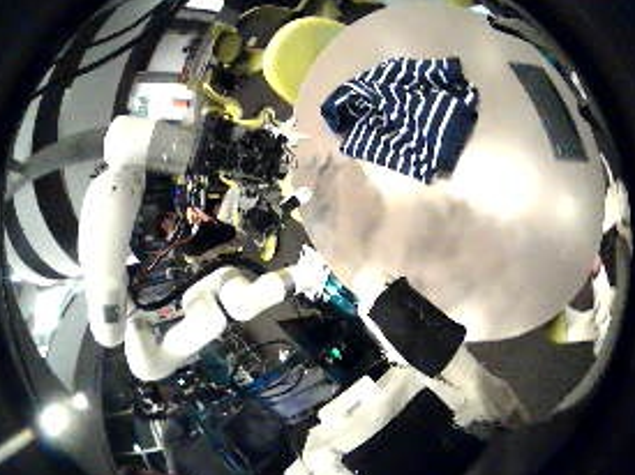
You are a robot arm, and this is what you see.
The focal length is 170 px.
lens-to-point at x=361, y=164 distance (inches) = 15
camera-to-point at x=345, y=312 distance (inches) = 22
straight-line distance the point at x=345, y=312 to the point at x=342, y=240 (inches) = 10
the point at x=266, y=167 distance from viewpoint (inches) = 10
dist the point at x=361, y=164 to the point at x=442, y=155 (inches) = 7
Distance (the point at x=356, y=155, the point at x=442, y=259) (inches) = 11
